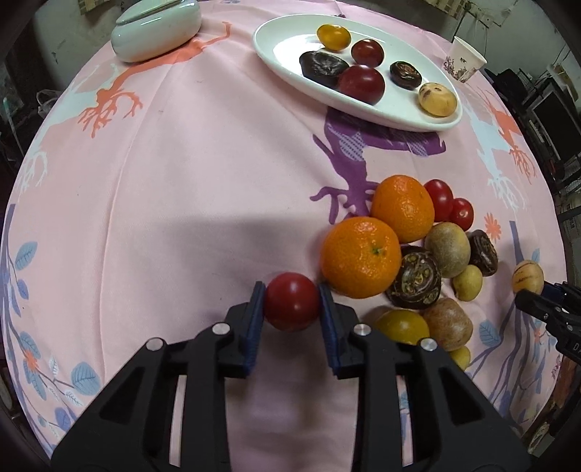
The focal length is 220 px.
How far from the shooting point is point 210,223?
13.5 centimetres

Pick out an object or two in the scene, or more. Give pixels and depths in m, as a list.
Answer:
- small red tomato (291, 300): 0.105 m

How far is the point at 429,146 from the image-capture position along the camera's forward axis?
18.2 centimetres

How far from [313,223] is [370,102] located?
0.12m

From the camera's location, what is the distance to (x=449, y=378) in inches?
1.85

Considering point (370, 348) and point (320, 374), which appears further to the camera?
point (320, 374)

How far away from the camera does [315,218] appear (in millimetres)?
145

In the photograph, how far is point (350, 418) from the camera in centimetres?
10.6

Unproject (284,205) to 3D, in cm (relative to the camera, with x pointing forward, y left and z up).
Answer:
(14.5, 0.4, 1.7)

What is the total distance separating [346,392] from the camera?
0.369 ft

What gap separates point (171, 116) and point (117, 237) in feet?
0.36

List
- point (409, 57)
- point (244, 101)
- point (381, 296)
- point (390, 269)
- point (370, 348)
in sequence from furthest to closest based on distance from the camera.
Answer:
point (409, 57) > point (244, 101) > point (381, 296) > point (390, 269) > point (370, 348)

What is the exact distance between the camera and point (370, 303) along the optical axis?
0.435ft

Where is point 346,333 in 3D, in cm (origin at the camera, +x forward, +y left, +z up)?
(7.9, -2.2, -4.0)

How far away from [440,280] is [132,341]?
206mm

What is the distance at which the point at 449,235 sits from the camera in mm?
125

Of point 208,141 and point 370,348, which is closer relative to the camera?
point 370,348

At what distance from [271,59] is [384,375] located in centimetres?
21.6
